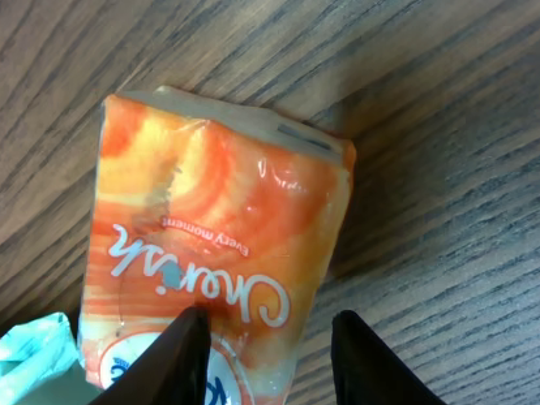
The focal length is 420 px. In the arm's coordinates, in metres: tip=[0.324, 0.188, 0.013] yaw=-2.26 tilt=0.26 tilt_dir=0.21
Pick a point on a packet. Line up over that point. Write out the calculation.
Packet: pixel (223, 184)
Where the gripper would land: (272, 330)
Error right in the image ≈ -0.008 m
Error up in the image ≈ 0.036 m
Image right, in the arm's axes = (cos(yaw), sin(yaw)) = (cos(-2.26), sin(-2.26)) = (-0.636, -0.772)
Image up, in the arm's axes = (-sin(yaw), cos(yaw)) = (0.772, -0.636)
Move = error right * image right + error up * image up = -0.008 * (-0.636, -0.772) + 0.036 * (0.772, -0.636) = (0.033, -0.017) m
Goal = tip + move = (0.324, 0.188) + (0.033, -0.017) = (0.357, 0.171) m
Distance to move = sqrt(0.033^2 + (-0.017)^2) = 0.037 m
Lined up before the move (within 0.02 m)? 0.037 >= 0.02, so no
